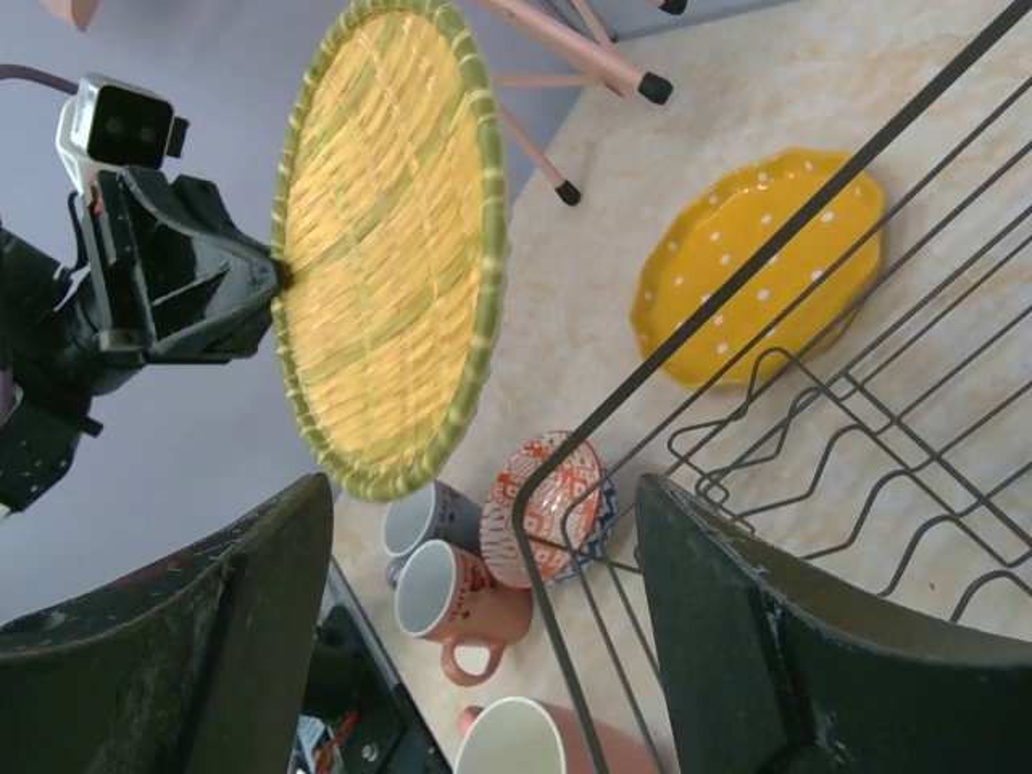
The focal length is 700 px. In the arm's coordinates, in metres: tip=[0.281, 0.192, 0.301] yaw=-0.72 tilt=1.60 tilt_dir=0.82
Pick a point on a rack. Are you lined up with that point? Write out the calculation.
Rack: pixel (957, 452)
Where the gripper would land if lowered straight down: (957, 755)
Offset right in the image ≈ 0.058 m
Offset up in the image ≈ 0.132 m
Image right, in the arm's axes = (cos(yaw), sin(yaw)) = (cos(-0.72), sin(-0.72)) = (0.752, -0.659)
Image up, in the arm's axes = (-sin(yaw), cos(yaw)) = (0.659, 0.752)
Move = offset right × image right + offset up × image up = 0.058 × (0.752, -0.659) + 0.132 × (0.659, 0.752) = (0.131, 0.061) m
New position = tip + move = (0.281, 0.192) + (0.131, 0.061) = (0.412, 0.253) m
Distance to move = √(0.131² + 0.061²) = 0.145 m
Lined up (within 0.02 m)? 0.145 ≥ 0.02, so no
